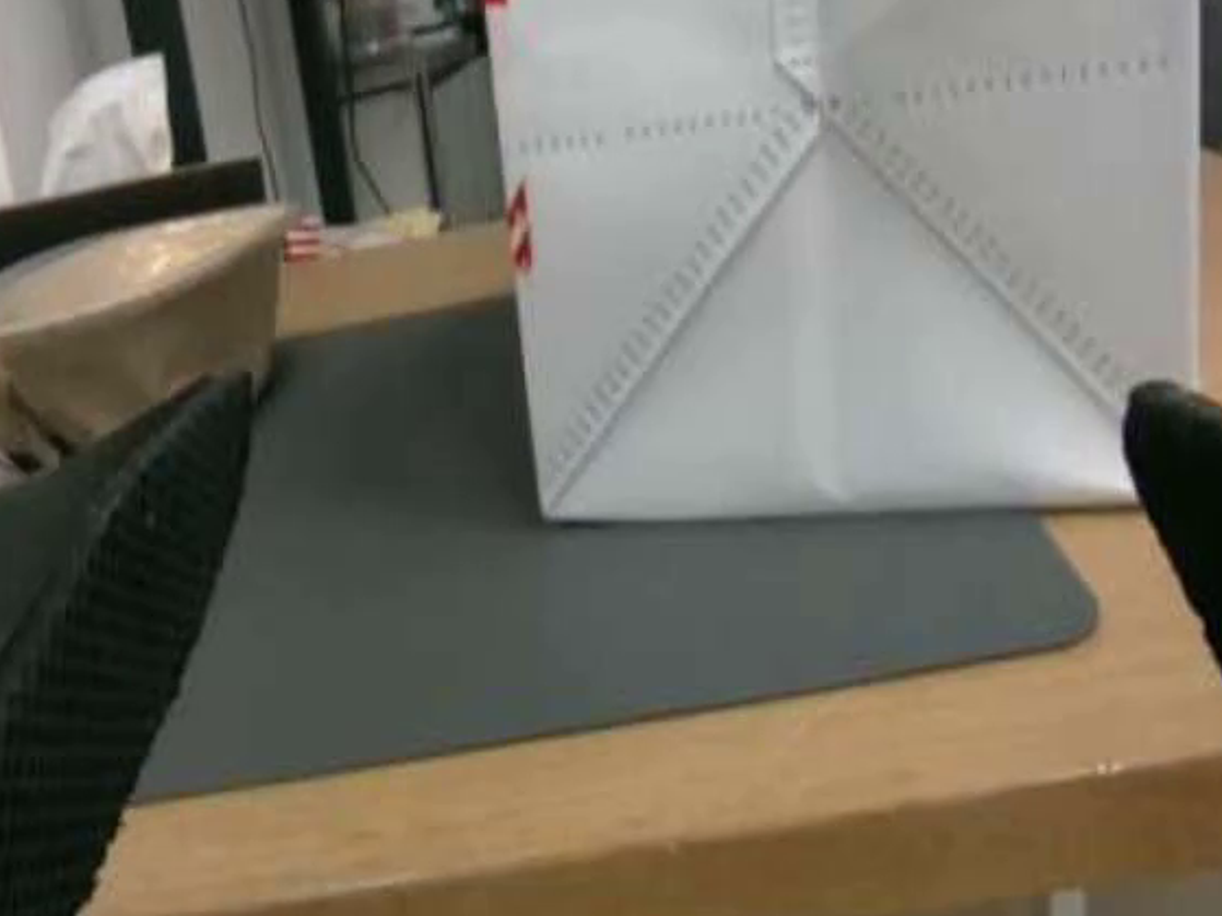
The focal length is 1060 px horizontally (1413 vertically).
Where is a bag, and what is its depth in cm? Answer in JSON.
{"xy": [853, 47], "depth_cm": 29.1}
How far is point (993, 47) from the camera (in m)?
0.278
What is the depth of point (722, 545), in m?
0.311
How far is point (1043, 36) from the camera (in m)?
0.273
